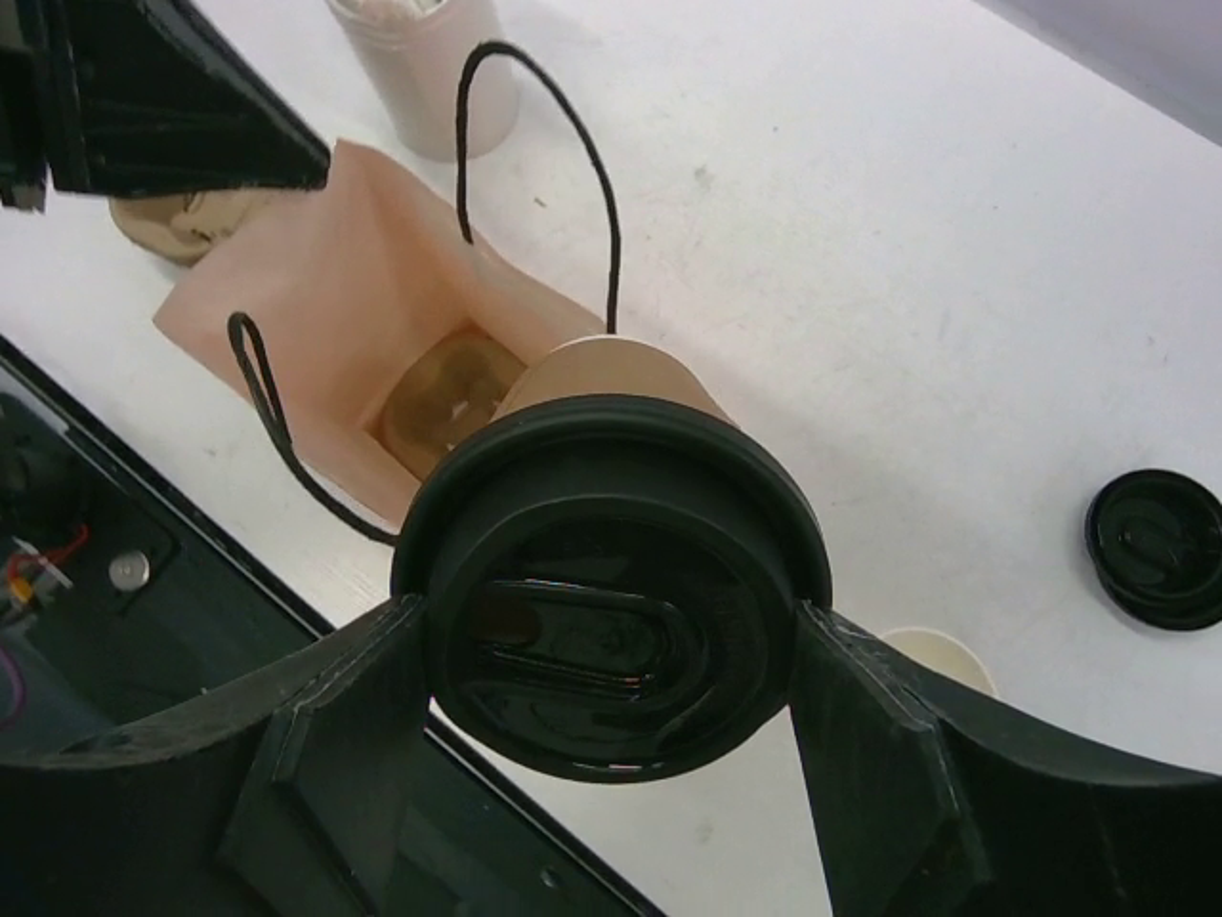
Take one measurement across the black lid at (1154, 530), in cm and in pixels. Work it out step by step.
Real size ≈ 10.5 cm
Opposite edges: (1154, 470), (1154, 625)
Size in pixels = 625 - 470 = 155 px
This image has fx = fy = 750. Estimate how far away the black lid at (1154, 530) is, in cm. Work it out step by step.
Distance from the camera = focal length · real size / size in pixels = 750 · 10.5 / 155 = 50.8 cm
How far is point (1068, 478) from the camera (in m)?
0.532
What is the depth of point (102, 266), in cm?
60.7
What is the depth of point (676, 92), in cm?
60.3
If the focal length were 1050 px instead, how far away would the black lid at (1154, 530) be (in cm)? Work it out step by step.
Distance from the camera = focal length · real size / size in pixels = 1050 · 10.5 / 155 = 71.1 cm
